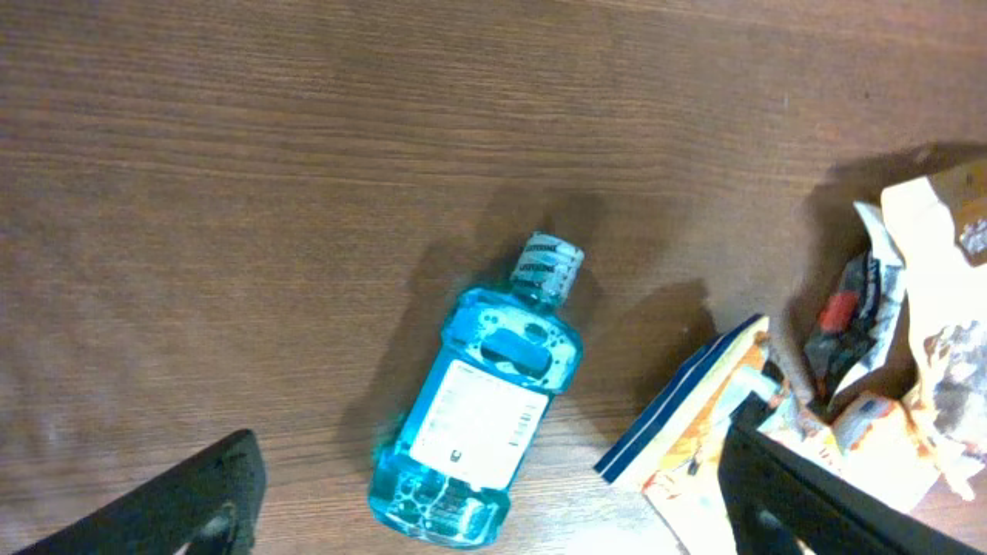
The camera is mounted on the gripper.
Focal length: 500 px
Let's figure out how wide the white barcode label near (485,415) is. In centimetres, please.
5.4cm.
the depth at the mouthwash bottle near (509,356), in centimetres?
26.0cm.
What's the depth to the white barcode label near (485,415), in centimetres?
26.0cm.
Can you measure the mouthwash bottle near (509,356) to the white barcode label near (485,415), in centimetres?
3.3cm.
